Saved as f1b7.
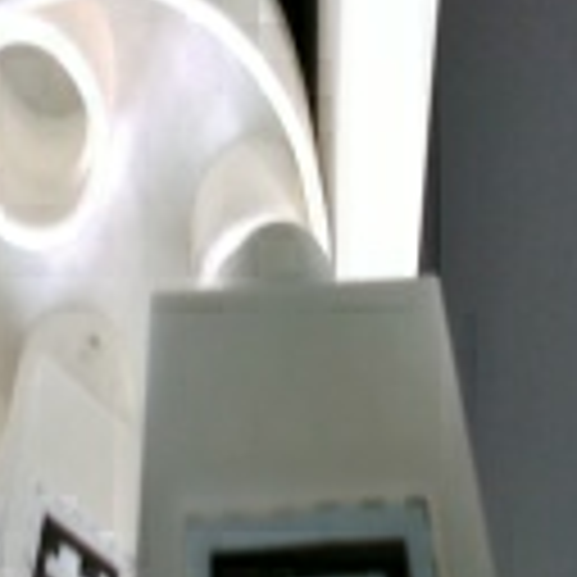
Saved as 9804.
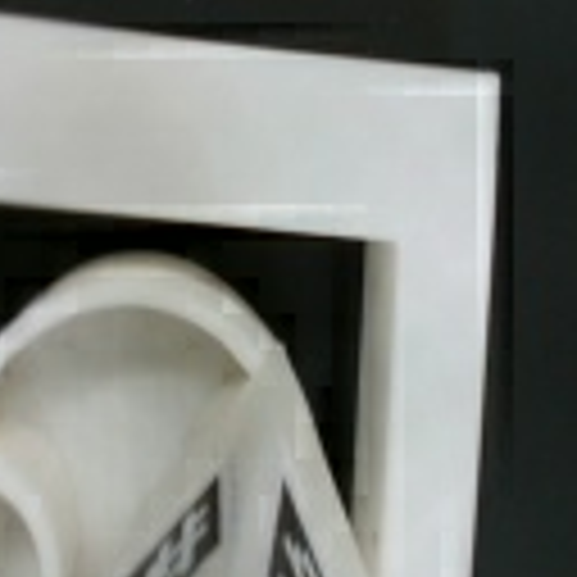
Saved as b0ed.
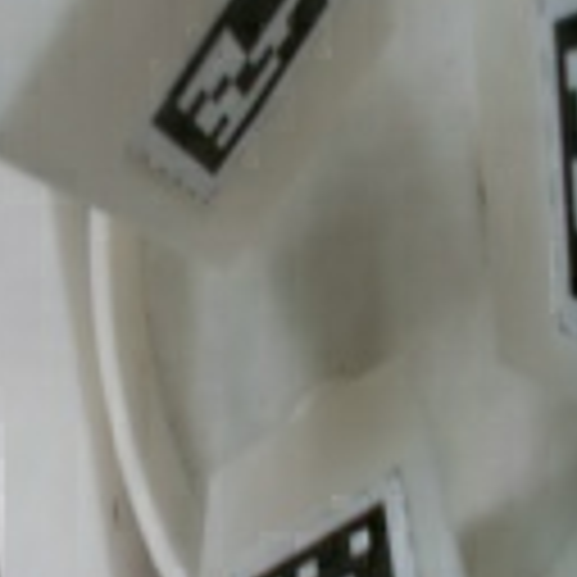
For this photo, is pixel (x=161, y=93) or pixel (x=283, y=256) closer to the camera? Pixel (x=161, y=93)
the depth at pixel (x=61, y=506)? Approx. 12.4 centimetres
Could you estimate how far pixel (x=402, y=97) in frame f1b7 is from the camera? Approx. 15.8 centimetres
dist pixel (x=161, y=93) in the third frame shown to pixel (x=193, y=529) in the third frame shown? Approx. 6.8 centimetres
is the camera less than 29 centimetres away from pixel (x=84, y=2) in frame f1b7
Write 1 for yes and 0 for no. 1
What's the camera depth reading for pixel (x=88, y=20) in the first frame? Approx. 15.5 centimetres
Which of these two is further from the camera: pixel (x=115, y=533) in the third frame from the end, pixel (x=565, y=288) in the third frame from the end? Pixel (x=565, y=288) in the third frame from the end
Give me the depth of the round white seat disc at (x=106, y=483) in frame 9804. Approx. 16.6 centimetres
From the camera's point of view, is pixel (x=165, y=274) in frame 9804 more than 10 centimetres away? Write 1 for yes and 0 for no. 1
